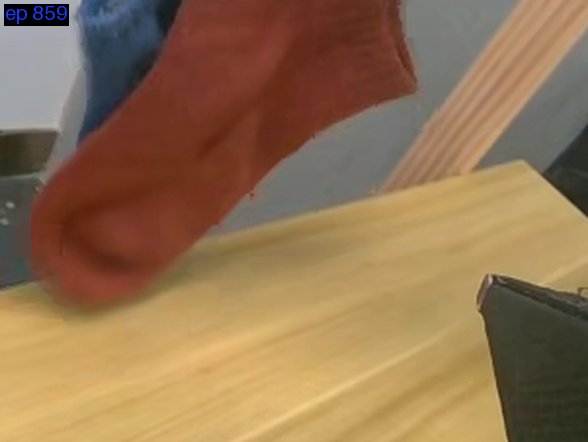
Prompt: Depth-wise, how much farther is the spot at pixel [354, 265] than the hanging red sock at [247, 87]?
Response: 161 mm, approximately.

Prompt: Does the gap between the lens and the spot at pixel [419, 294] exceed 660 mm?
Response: no

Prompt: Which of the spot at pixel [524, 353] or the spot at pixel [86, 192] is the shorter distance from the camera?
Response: The spot at pixel [524, 353] is closer to the camera.

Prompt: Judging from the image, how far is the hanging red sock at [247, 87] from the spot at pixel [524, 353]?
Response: Around 201 mm.

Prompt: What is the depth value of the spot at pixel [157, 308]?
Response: The camera is 344 mm from the spot at pixel [157, 308].

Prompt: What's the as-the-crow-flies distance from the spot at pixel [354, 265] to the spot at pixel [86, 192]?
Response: 186 mm

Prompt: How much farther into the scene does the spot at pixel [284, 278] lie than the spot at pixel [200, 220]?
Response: It's 77 mm farther away.

